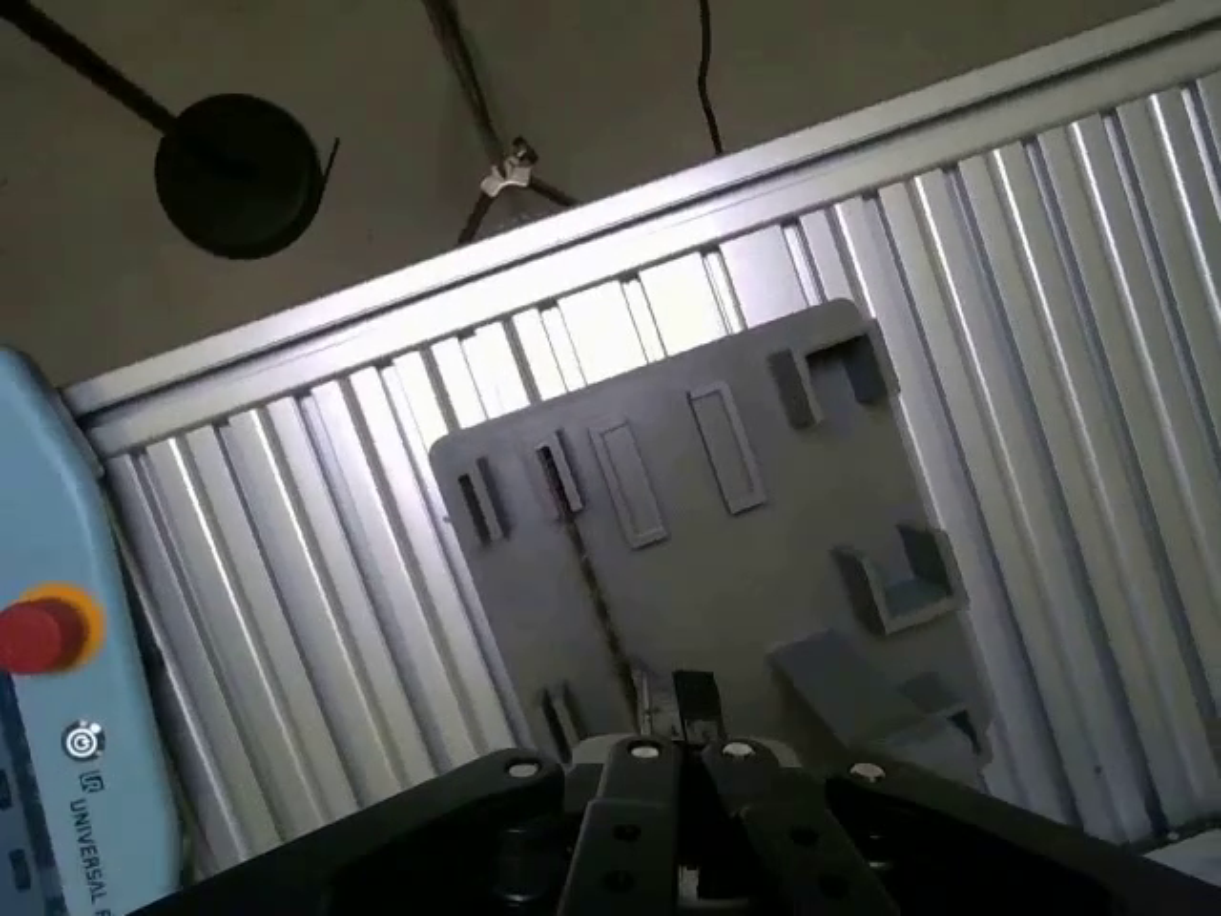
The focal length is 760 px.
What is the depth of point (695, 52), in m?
1.132
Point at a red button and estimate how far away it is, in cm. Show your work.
Position in the image: (44, 630)
Edge pixels: (43, 600), (43, 672)
Size in the image = 672 - 600 = 72 px
Actual size ≈ 2.8 cm
Depth = focal length × actual size / size in the image = 760 × 2.8 / 72 = 29.6 cm
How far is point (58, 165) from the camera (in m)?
1.118
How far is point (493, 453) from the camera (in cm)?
33.7
